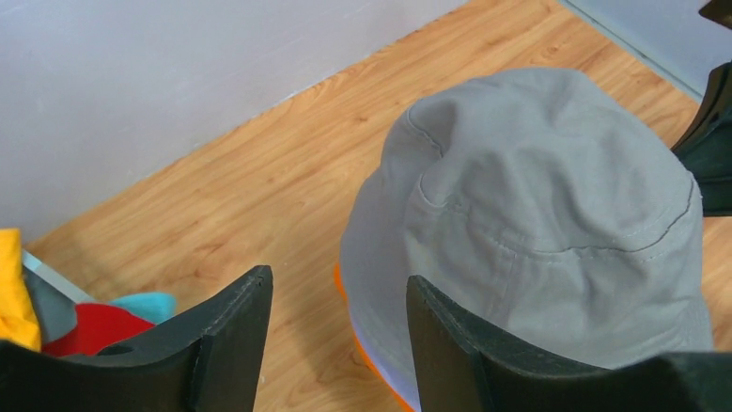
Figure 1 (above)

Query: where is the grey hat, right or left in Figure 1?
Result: right
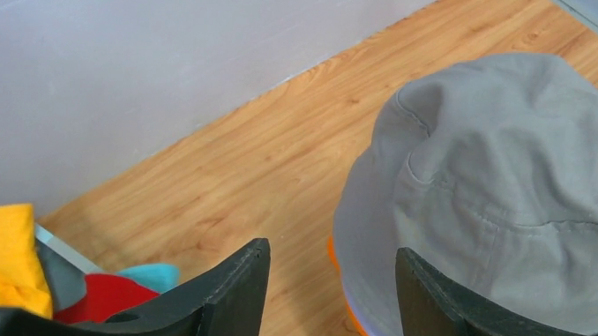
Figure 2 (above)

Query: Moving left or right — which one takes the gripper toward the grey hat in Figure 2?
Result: right
